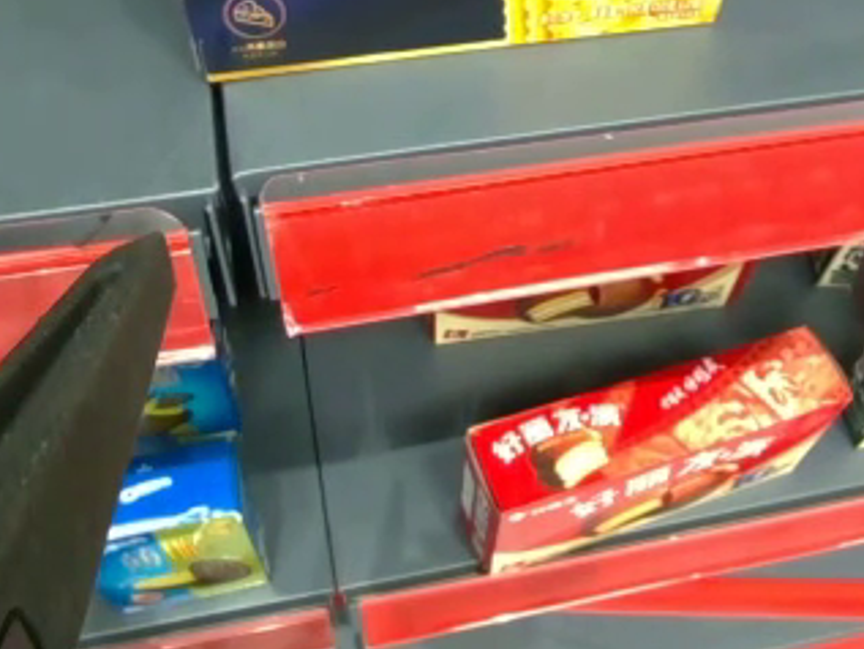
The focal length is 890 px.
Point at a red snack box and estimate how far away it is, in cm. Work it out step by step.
Pixel: (644, 445)
Edge pixels: (464, 507), (849, 388)
Span in the image = sqrt((849 - 464)^2 + (507 - 388)^2) = 403 px
Physical span: about 23.3 cm
Depth = focal length * physical span / span in the image = 890 * 23.3 / 403 = 51.5 cm
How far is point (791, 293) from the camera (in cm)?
65.4
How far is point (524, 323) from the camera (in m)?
0.63
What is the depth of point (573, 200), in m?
0.23
